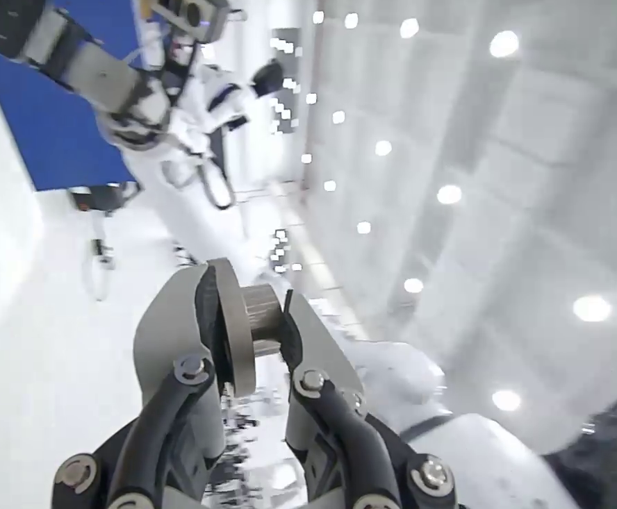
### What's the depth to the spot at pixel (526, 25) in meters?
4.5 meters.

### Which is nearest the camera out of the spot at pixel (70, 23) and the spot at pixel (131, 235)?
The spot at pixel (70, 23).

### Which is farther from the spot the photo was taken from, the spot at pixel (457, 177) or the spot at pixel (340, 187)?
The spot at pixel (340, 187).

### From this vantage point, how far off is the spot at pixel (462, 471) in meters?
0.4 meters.

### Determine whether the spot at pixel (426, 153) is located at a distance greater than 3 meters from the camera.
Yes.

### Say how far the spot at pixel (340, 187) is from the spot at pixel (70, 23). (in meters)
7.6 meters.

